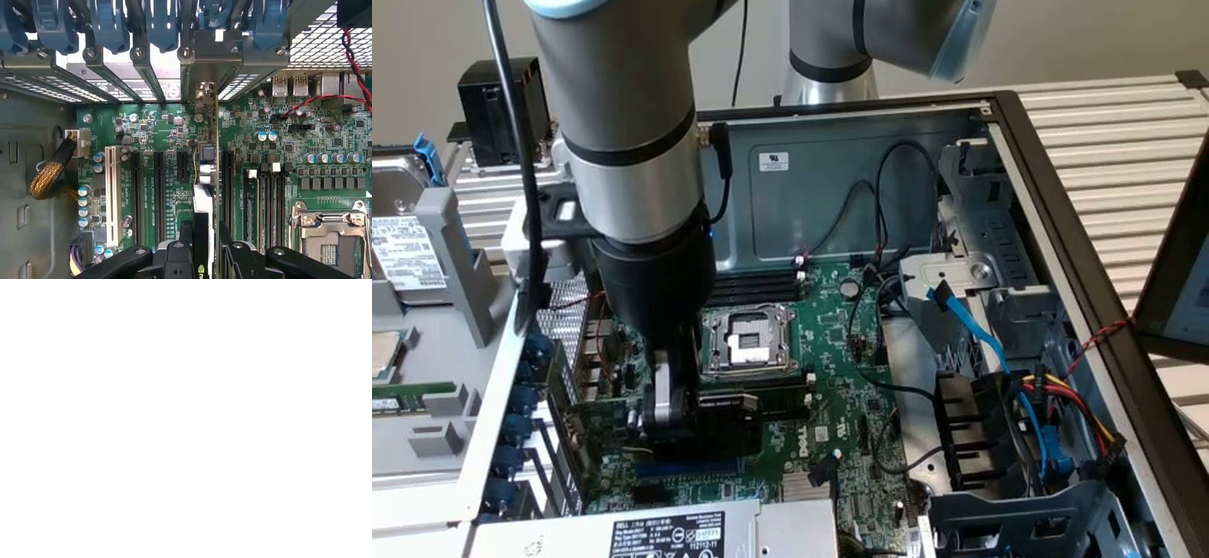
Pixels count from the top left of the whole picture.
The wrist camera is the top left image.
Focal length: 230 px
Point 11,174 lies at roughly 0.139 m from the camera.
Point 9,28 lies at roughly 0.084 m from the camera.
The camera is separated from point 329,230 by 0.206 m.
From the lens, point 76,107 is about 0.206 m away.
